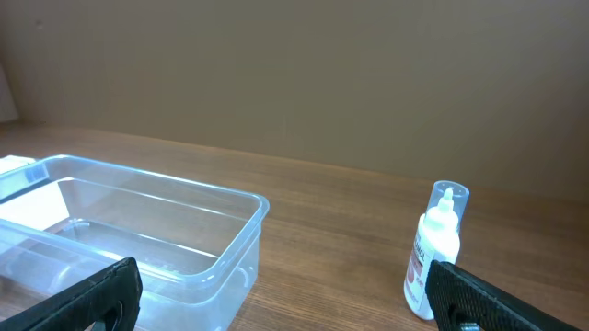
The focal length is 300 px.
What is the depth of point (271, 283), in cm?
33.7
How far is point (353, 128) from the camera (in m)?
0.602
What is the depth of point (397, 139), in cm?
58.6
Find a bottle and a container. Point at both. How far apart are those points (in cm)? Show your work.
Bottle: at (436, 244), depth ≈ 26.6 cm
Container: at (93, 212), depth ≈ 40.8 cm
Gap in the image plane ≈ 40.3 cm
Depth gap = 40.8 - 26.6 = 14.2 cm
Distance = √(gap in the image plane² + depth gap²) = √(40.3² + 14.2²) = 42.7 cm
